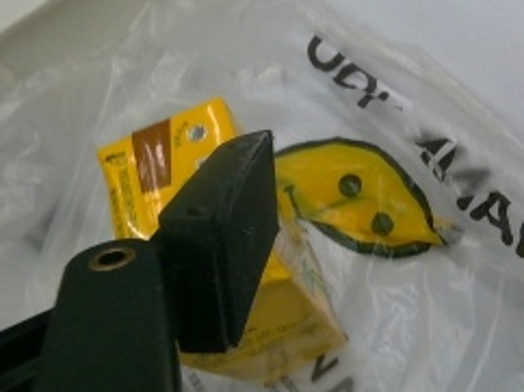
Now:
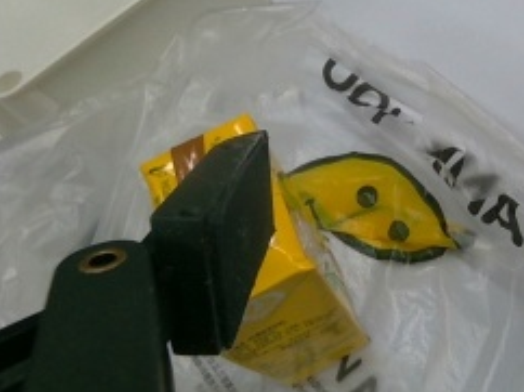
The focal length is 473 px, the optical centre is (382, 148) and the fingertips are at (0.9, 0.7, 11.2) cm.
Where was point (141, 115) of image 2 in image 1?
[108, 89]
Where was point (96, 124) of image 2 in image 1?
[56, 97]
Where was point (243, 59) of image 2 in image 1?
[221, 32]
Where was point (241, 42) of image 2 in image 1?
[220, 13]
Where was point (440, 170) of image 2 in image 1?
[429, 161]
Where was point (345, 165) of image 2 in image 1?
[327, 151]
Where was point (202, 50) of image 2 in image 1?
[177, 21]
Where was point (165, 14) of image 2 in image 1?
out of view
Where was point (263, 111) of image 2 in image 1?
[241, 89]
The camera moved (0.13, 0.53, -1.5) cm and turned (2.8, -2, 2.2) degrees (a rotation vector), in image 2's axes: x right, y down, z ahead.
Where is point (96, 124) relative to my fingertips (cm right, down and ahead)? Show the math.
Same point in image 1: (56, 97)
Lens distortion: small
Without the rotation = (56, 97) rotated by (-2.8, 2, -2.2) degrees = (80, 133)
Disparity in x = 80 - 96 = -16 px
Pixels from centre = 80 - 382 = -302 px
Depth = (focal length * move right - pixels from centre * move ahead) / disparity = (473 * 0.13 - (-302) * (-1.5)) / (-16) = (61.49 - 453) / (-16) = -391.51 / (-16) = 24.5 cm
Right of the camera ~ -15.0 cm
Down from the camera ~ -1.3 cm
From the fingertips = (right, down, depth) - fingertips = (-15.0, -1.3, 24.5) - (0.9, 0.7, 11.2) = (-15.9, -2.0, 13.3) cm
Between the fingers? no
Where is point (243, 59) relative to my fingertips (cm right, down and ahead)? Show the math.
Same point in image 1: (221, 32)
Lens distortion: small
Without the rotation = (221, 32) rotated by (-2.8, 2, -2.2) degrees = (237, 63)
Disparity in x = 237 - 243 = -6 px, too small to triangulate
Depth by eye ~ 26.4 cm
Right of the camera = (x - centre x) * depth / focal length = (243 - 382) * 26.4 / 473 = -7.8 cm
Down from the camera = (y - centre y) * depth / focal length = (59 - 148) * 26.4 / 473 = -5.0 cm
From the fingertips = (right, down, depth) - fingertips = (-7.8, -5.0, 26.4) - (0.9, 0.7, 11.2) = (-8.7, -5.7, 15.2) cm
Between the fingers? no
